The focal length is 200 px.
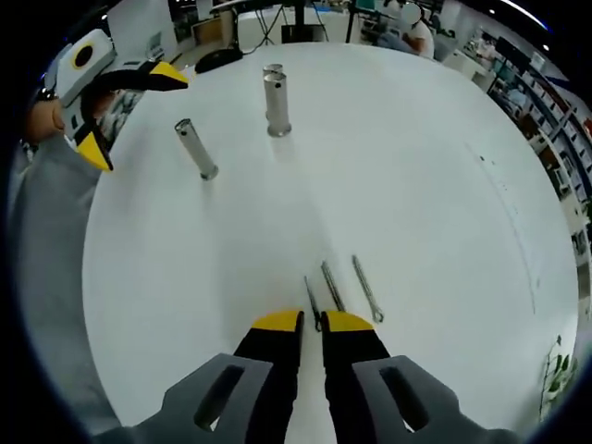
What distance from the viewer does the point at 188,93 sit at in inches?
9.41

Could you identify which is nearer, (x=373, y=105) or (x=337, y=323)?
(x=337, y=323)

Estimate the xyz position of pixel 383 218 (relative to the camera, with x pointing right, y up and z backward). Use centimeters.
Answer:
(6.3, 0.5, -15.1)

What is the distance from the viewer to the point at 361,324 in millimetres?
87

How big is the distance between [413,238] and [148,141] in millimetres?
341

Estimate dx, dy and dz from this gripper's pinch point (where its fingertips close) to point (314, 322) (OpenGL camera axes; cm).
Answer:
(0.2, -0.3, 0.6)

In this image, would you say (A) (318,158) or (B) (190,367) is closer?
(B) (190,367)

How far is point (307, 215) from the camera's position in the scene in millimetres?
150

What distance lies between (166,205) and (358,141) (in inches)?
7.96

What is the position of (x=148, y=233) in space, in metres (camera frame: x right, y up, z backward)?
(-0.148, -0.008, -0.140)

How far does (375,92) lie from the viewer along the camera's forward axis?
235mm

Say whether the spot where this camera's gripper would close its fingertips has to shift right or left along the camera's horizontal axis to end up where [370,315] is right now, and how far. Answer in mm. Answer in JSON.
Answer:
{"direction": "right", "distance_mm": 41}

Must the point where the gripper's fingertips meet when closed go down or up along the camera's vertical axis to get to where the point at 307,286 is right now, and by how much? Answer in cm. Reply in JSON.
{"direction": "up", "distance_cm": 2.0}

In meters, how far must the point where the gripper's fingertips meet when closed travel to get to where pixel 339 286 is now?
0.03

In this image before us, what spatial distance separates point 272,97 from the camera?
143mm

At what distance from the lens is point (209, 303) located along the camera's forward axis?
121mm

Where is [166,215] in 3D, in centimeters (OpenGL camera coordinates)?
(-12.8, 0.9, -14.8)

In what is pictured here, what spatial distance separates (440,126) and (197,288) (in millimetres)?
357

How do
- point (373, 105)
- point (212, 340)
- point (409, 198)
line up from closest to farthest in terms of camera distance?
point (212, 340) < point (409, 198) < point (373, 105)

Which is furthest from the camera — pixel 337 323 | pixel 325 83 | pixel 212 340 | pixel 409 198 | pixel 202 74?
pixel 202 74

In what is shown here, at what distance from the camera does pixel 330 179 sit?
6.47 inches

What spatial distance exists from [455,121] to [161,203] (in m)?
0.44

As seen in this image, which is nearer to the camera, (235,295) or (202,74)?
(235,295)

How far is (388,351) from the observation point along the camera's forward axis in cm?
11.1

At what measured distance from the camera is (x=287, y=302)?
0.12m

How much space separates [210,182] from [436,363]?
0.829ft

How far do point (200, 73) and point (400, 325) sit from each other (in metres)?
0.52
